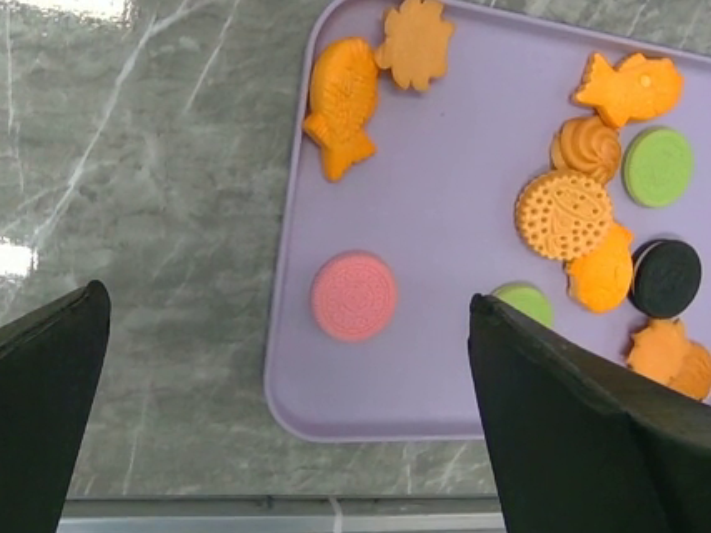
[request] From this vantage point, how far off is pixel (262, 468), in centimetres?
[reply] 33.8 cm
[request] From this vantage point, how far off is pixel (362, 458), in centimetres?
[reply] 35.7 cm
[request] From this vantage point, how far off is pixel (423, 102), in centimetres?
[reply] 31.8 cm
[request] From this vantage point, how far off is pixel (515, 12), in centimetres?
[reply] 32.8 cm
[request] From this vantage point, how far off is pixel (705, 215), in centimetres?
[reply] 39.8 cm
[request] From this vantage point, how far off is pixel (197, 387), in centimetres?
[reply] 31.5 cm
